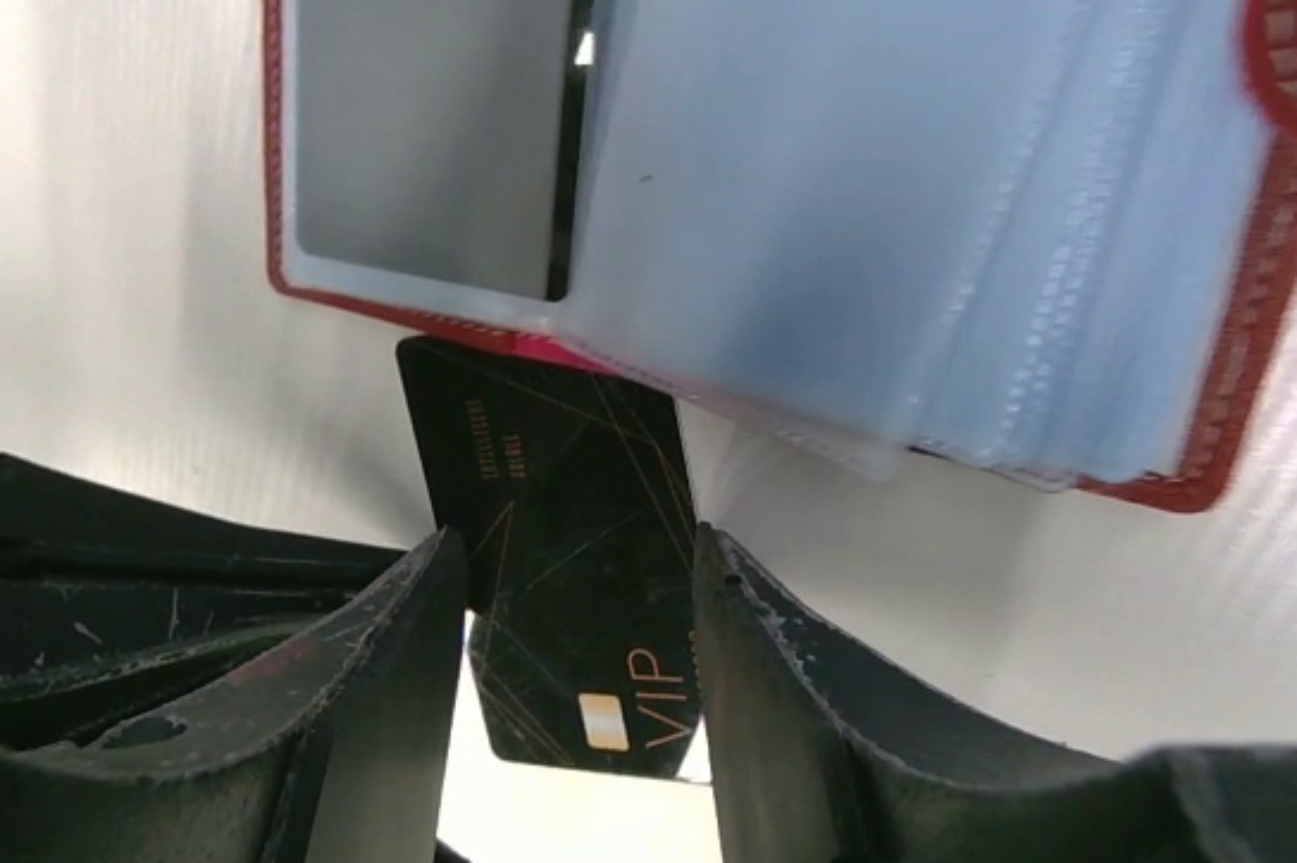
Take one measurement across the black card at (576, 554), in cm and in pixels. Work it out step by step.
Real size ~ 7.9 cm
Edge pixels: (530, 360), (628, 773)
Size in pixels = sqrt((628 - 530)**2 + (773 - 360)**2) = 424 px
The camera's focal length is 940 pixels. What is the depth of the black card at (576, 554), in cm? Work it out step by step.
Depth = focal length * real size / size in pixels = 940 * 7.9 / 424 = 17.5 cm
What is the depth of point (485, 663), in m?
0.180
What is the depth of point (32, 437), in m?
0.236
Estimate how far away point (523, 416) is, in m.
0.160
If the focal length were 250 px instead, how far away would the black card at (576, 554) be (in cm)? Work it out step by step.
Depth = focal length * real size / size in pixels = 250 * 7.9 / 424 = 4.7 cm
